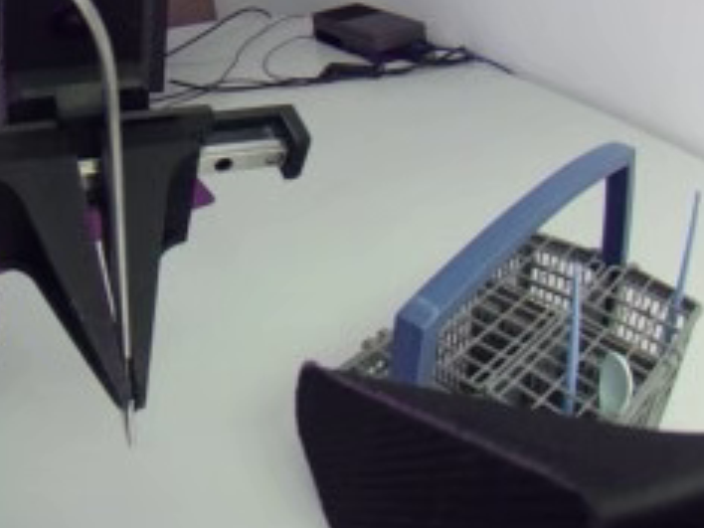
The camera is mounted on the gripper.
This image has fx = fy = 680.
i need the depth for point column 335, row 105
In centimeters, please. around 103.7cm
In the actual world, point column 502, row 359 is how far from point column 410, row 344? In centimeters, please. around 11.6cm
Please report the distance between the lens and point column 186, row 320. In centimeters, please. around 61.8cm
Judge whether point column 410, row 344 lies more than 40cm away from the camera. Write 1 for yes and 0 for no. 0
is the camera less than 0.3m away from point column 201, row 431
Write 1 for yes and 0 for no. 0
